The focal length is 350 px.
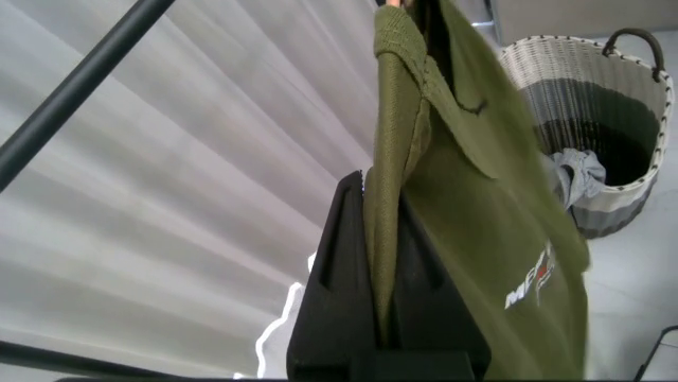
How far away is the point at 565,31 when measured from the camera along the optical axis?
4.536 ft

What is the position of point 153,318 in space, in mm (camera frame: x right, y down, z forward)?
(-598, 413, 1122)

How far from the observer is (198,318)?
4.051 feet

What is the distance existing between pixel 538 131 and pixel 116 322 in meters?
1.46

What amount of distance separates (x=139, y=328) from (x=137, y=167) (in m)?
0.52

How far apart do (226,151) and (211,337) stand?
698 mm

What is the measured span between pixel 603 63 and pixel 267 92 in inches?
36.43

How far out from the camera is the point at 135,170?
0.97 m

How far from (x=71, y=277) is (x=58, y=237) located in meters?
0.12

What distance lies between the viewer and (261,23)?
106.8cm

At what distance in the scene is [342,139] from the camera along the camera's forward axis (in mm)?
1402

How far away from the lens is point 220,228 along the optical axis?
118.6 centimetres

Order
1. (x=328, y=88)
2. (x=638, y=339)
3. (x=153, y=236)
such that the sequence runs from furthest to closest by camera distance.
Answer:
(x=328, y=88) → (x=153, y=236) → (x=638, y=339)

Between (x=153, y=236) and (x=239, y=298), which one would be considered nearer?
(x=153, y=236)

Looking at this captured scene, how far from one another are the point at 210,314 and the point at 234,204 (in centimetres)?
42.5

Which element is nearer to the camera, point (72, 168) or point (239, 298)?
point (72, 168)

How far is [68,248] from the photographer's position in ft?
3.02

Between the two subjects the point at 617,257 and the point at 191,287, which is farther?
the point at 191,287

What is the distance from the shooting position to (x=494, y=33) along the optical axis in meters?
1.59

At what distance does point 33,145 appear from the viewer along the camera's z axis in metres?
0.46

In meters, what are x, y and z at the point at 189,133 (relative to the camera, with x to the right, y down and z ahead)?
(-0.439, -0.177, 1.029)

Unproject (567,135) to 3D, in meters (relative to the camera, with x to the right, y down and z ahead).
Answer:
(0.742, -0.183, 1.099)

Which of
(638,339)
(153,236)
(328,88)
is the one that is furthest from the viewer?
(328,88)
